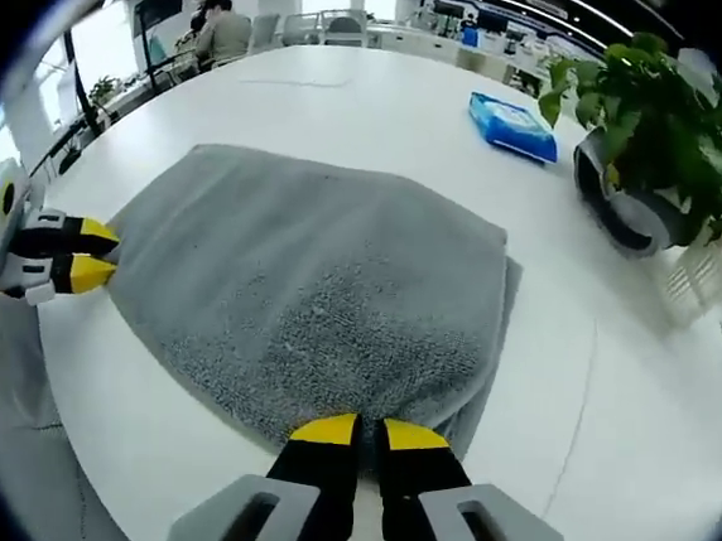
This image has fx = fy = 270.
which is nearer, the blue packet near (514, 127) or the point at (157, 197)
the point at (157, 197)

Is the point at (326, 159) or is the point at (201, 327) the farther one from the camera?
the point at (326, 159)

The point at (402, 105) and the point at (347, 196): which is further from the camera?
the point at (402, 105)

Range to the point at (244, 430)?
approximately 4.2 inches

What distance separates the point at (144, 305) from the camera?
approximately 5.4 inches

